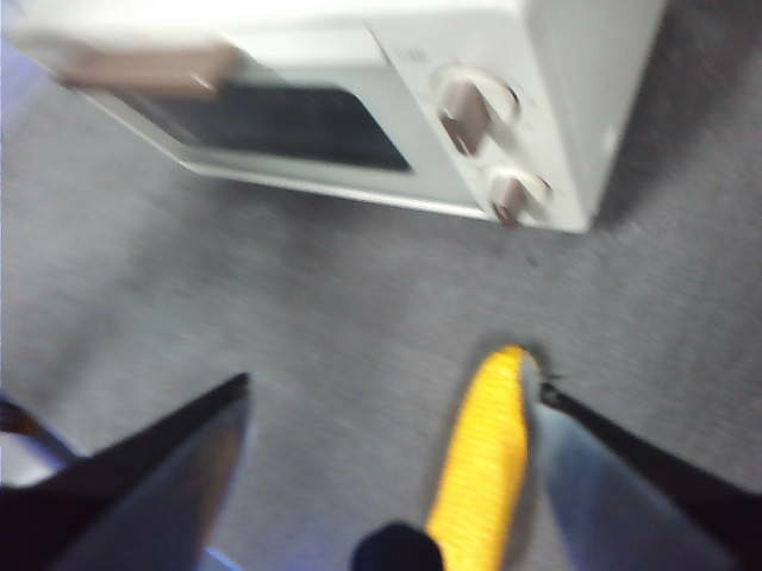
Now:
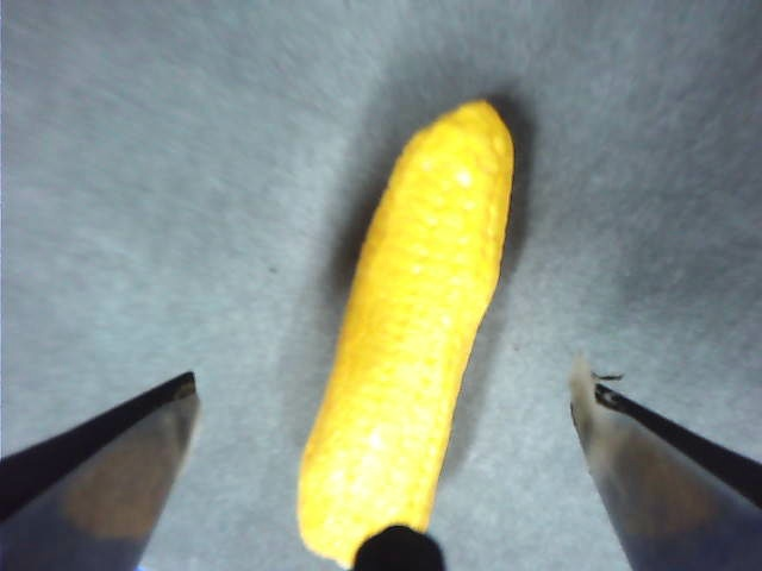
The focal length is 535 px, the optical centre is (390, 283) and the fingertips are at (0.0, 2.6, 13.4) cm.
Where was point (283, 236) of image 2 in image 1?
[427, 416]
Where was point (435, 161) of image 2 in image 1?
[493, 367]
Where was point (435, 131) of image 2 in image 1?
[494, 356]
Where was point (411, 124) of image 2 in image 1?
[488, 358]
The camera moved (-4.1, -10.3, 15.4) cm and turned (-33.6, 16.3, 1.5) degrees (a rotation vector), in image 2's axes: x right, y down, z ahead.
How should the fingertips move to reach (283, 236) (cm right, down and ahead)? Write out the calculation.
In image 1: (427, 416)
Lens distortion: small
With the camera's turn undone = (427, 416) rotated by (33.6, -16.3, -1.5) degrees = (266, 90)
Disparity in y = 90 - 236 = -146 px
Pixels from centre = 90 - 283 = -193 px
Depth = (focal length * move down - pixels from centre * move ahead) / disparity = (535 * (-10.3) - (-193) * 15.4) / (-146) = (-5510.5 - (-2972.2)) / (-146) = -2538.3 / (-146) = 17.4 cm
Right of the camera = (x - centre x) * depth / focal length = (283 - 390) * 17.4 / 535 = -3.5 cm
Down from the camera = (y - centre y) * depth / focal length = (236 - 283) * 17.4 / 535 = -1.5 cm
From the fingertips = (right, down, depth) - fingertips = (-3.5, -1.5, 17.4) - (0.0, 2.6, 13.4) = (-3.5, -4.1, 4.0) cm
Between the fingers? no
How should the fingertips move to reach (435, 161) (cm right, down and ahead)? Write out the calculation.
In image 1: (493, 367)
Lens distortion: small
With the camera's turn undone = (493, 367) rotated by (33.6, -16.3, -1.5) degrees = (335, 35)
Disparity in y = 35 - 161 = -126 px
Pixels from centre = 35 - 283 = -248 px
Depth = (focal length * move down - pixels from centre * move ahead) / disparity = (535 * (-10.3) - (-248) * 15.4) / (-126) = (-5510.5 - (-3819.2)) / (-126) = -1691.3 / (-126) = 13.4 cm
Right of the camera = (x - centre x) * depth / focal length = (435 - 390) * 13.4 / 535 = 1.1 cm
Down from the camera = (y - centre y) * depth / focal length = (161 - 283) * 13.4 / 535 = -3.1 cm
From the fingertips = (right, down, depth) - fingertips = (1.1, -3.1, 13.4) - (0.0, 2.6, 13.4) = (1.1, -5.7, 0.0) cm
Between the fingers? no
